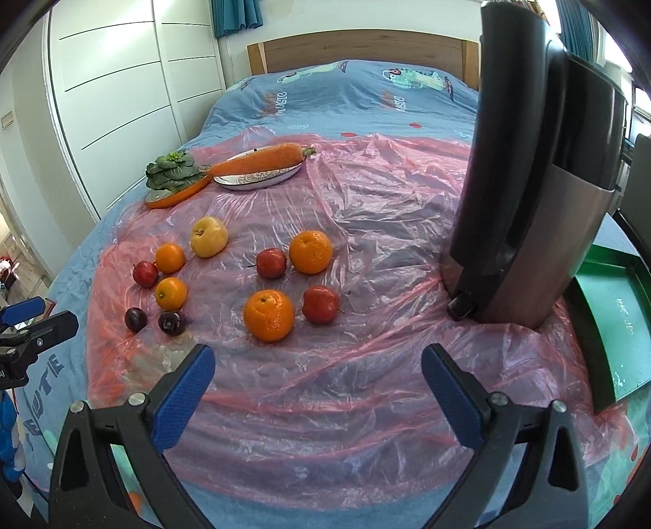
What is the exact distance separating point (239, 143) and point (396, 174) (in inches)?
16.33

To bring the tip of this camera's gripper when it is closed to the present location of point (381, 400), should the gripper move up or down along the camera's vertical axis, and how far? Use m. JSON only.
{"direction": "down", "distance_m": 0.052}

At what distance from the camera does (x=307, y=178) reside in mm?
399

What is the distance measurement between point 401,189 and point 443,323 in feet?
0.69

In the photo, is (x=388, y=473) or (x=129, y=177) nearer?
(x=388, y=473)

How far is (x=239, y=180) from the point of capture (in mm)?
429

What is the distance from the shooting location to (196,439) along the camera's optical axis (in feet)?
0.47

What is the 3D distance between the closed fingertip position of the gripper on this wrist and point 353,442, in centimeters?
8.0

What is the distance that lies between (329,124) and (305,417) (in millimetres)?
775

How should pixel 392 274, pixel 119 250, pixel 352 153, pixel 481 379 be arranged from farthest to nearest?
pixel 352 153 > pixel 119 250 > pixel 392 274 > pixel 481 379

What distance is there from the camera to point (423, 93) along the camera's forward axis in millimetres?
874

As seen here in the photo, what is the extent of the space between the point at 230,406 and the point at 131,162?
1237 millimetres

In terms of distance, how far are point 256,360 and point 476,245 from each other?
0.18 metres

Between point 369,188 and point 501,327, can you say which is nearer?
point 501,327

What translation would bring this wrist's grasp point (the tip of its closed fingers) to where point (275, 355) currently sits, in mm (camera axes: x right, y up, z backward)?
(-35, -29, -64)

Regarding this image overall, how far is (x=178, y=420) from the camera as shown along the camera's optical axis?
0.229ft

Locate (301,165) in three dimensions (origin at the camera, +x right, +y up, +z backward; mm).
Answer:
(-31, 202, -441)

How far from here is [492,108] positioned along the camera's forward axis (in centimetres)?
6.7

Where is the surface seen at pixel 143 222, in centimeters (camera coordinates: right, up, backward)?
(-32.2, 9.5, -37.7)

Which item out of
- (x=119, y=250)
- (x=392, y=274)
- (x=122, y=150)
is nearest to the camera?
(x=392, y=274)

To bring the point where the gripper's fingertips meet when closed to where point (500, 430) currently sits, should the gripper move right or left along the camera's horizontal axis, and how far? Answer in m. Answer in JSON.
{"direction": "right", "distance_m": 0.052}

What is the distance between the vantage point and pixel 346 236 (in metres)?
0.28

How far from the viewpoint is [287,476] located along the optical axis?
125mm

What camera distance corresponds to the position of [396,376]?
0.535 feet

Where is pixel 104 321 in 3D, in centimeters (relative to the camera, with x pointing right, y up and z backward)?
(-27.1, -6.1, -22.8)

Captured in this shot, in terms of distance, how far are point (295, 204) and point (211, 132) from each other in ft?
2.87

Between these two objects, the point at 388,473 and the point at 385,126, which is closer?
the point at 388,473
